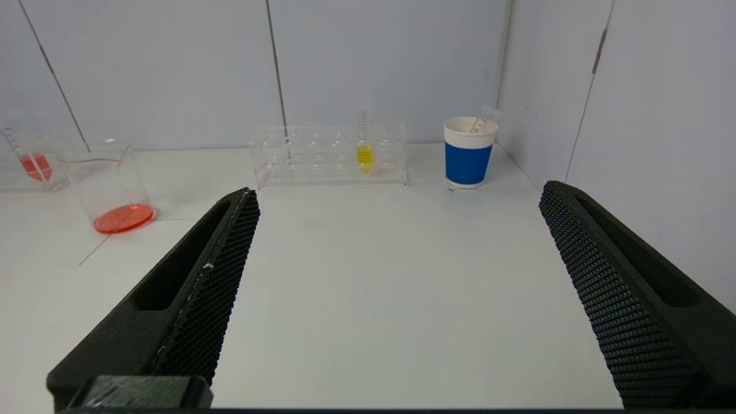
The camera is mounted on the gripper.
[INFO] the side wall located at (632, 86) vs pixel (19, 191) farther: Pixel (19, 191)
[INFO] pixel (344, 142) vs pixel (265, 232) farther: Pixel (344, 142)
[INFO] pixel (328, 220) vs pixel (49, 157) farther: Pixel (49, 157)
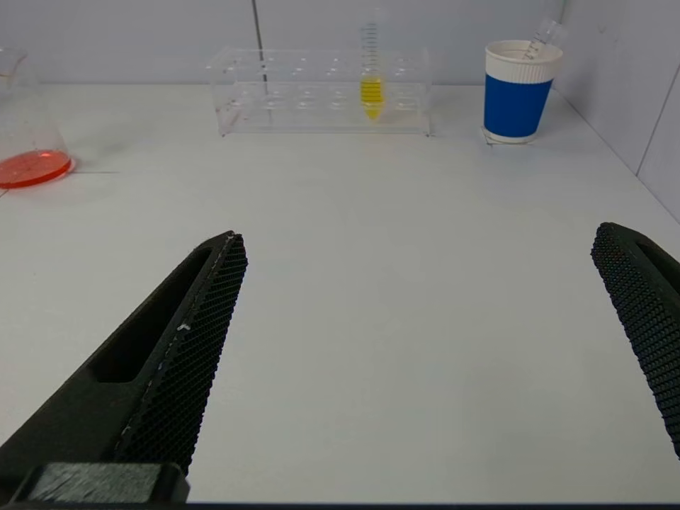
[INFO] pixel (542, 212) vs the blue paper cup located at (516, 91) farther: The blue paper cup located at (516, 91)
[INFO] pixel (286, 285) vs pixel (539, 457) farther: Pixel (286, 285)
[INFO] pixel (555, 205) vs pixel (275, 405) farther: Pixel (555, 205)
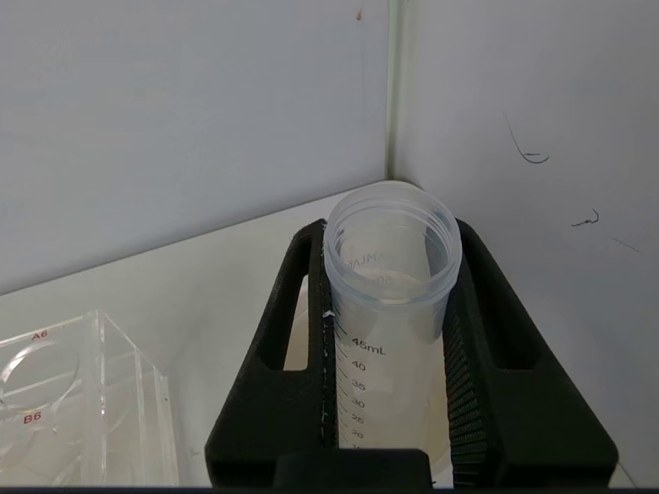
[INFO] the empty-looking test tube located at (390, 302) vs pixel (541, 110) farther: Pixel (541, 110)
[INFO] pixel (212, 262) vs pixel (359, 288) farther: Pixel (212, 262)
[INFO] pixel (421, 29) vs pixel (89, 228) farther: Pixel (89, 228)
